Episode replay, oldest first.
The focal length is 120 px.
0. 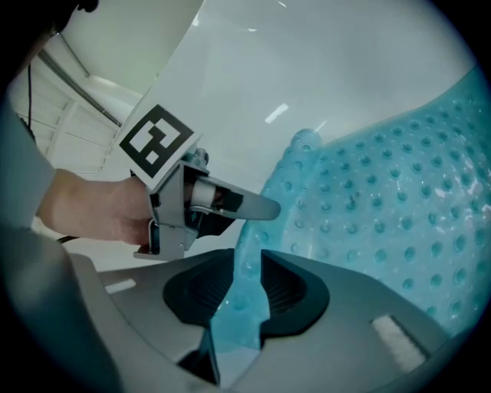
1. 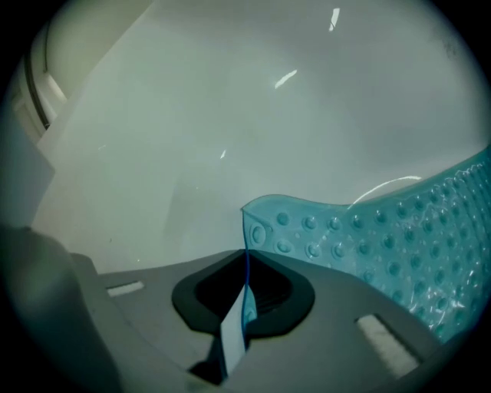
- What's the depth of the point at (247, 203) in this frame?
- Roughly 13.6 cm.
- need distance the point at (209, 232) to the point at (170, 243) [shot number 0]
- Roughly 6.3 cm.
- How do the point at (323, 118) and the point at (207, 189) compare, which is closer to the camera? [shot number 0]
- The point at (207, 189).
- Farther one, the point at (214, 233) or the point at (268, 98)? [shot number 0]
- The point at (268, 98).
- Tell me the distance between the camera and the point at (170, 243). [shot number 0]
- Roughly 12.0 cm.
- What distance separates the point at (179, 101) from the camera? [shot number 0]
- Roughly 27.5 cm.
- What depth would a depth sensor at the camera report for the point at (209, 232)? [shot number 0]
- Roughly 17.3 cm.
